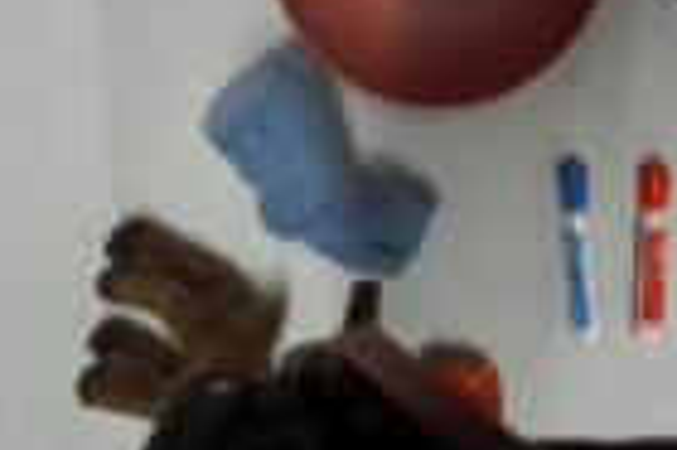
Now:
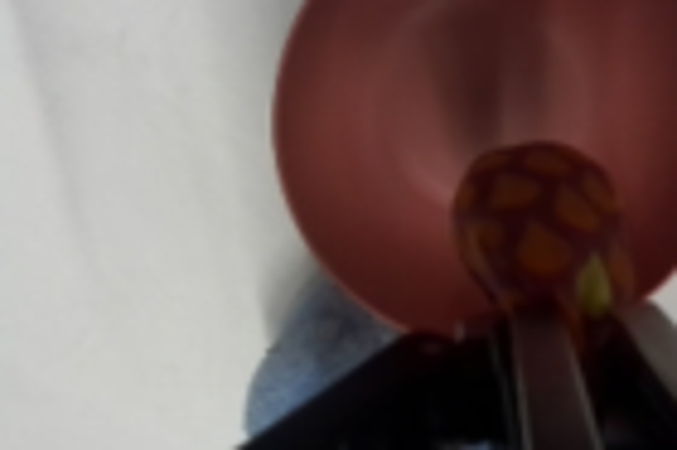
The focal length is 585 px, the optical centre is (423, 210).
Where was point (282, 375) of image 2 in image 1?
[239, 90]
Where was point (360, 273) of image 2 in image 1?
[312, 29]
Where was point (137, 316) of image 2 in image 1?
[134, 60]
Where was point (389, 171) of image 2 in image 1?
out of view
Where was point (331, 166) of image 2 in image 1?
out of view
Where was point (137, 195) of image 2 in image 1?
out of view
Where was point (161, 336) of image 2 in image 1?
[151, 81]
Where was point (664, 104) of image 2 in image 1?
out of view
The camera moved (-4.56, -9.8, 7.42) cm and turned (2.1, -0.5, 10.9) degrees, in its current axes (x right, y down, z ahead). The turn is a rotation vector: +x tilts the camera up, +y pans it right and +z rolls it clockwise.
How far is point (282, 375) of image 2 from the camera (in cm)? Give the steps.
Same point in image 1: (239, 90)
Lens distortion: small
Without the rotation = (239, 90) rotated by (-2.1, 0.5, -10.9) degrees = (228, 148)
Shift in y = 148 − 375 = -227 px
Pixels from centre = 148 − 210 = -62 px
Depth = (focal length × move down − pixels from centre × move ahead) / shift = (585 × (-9.8) − (-62) × 7.42) / (-227) = (-5733 − (-460.04)) / (-227) = -5272.96 / (-227) = 23.2 cm
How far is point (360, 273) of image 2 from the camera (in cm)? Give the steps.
Same point in image 1: (312, 29)
Lens distortion: small
Without the rotation = (312, 29) rotated by (-2.1, 0.5, -10.9) degrees = (289, 76)
Shift in y = 76 − 273 = -197 px
Pixels from centre = 76 − 210 = -134 px
Depth = (focal length × move down − pixels from centre × move ahead) / shift = (585 × (-9.8) − (-134) × 7.42) / (-197) = (-5733 − (-994.28)) / (-197) = -4738.72 / (-197) = 24.1 cm
